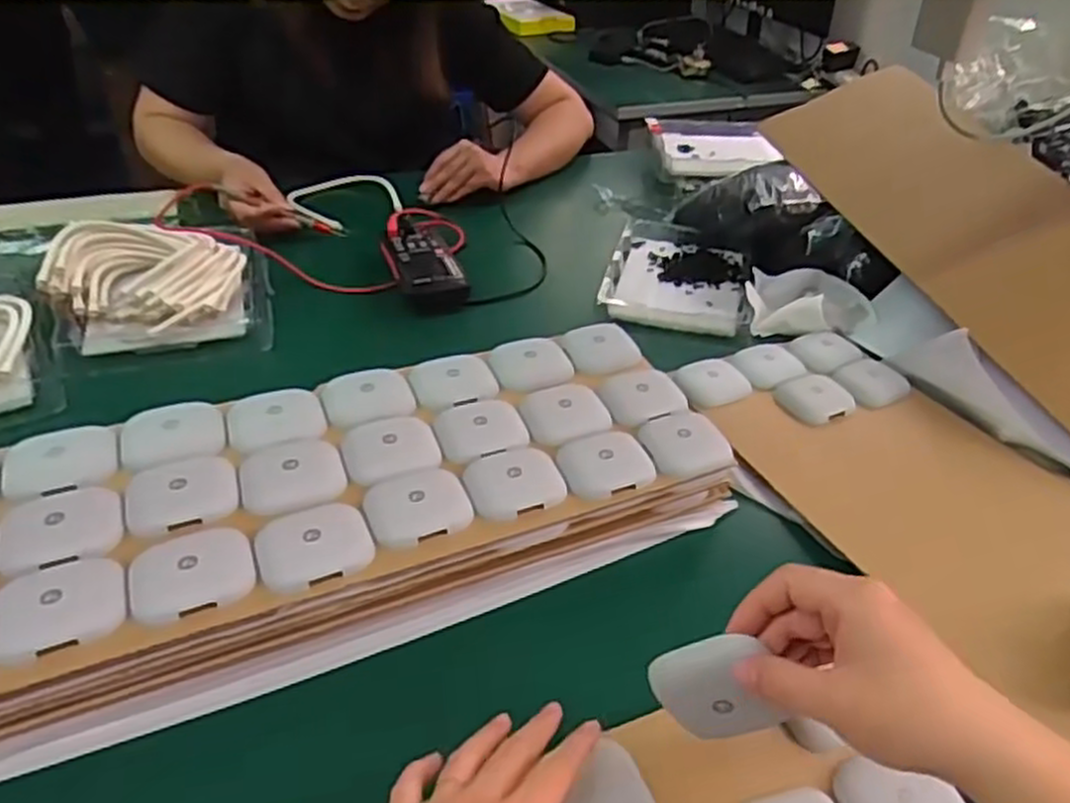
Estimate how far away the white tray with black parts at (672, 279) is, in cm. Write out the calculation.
Edge pixels: (604, 274), (745, 301)
Real size ~ 17.1 cm
Apparent size = sqrt((745 - 604)**2 + (301 - 274)**2) = 144 px
Focal length ~ 790 px
Depth = focal length * real size / apparent size = 790 * 17.1 / 144 = 93.8 cm
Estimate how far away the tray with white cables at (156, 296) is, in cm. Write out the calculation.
Edge pixels: (36, 287), (250, 287)
Real size ~ 21.3 cm
Apparent size = 250 - 36 = 214 px
Depth = focal length * real size / apparent size = 790 * 21.3 / 214 = 78.6 cm
